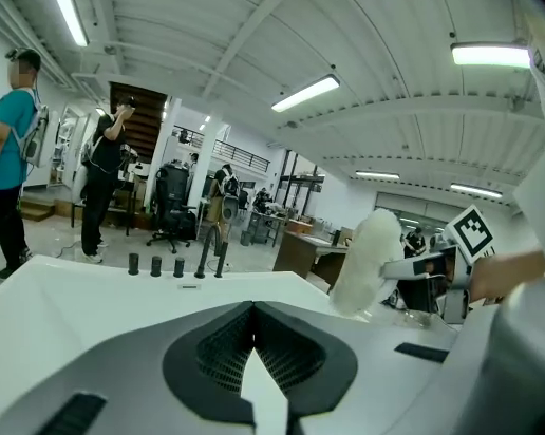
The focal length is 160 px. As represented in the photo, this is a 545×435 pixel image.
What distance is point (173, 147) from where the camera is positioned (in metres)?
3.62

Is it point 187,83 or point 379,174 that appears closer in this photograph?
point 187,83

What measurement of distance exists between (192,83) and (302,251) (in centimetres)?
335.4

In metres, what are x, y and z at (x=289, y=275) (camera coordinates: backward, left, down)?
(-0.998, -0.118, 0.371)

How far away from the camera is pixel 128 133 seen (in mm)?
2743

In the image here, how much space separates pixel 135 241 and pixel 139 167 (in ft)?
6.38

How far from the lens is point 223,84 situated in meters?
2.24

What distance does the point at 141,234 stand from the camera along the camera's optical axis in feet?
6.74

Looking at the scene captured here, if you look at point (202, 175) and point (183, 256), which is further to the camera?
point (202, 175)

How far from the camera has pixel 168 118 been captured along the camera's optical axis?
248.2cm

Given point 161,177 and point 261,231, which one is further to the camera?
point 261,231

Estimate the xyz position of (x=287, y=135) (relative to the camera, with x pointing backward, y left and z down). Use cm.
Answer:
(-373.5, -40.9, -201.4)

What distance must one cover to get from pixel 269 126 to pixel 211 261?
123.88 inches

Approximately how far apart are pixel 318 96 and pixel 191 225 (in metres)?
3.03

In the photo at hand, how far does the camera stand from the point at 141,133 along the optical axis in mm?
2938

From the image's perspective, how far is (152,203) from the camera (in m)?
2.52

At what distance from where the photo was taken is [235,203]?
267.9 cm
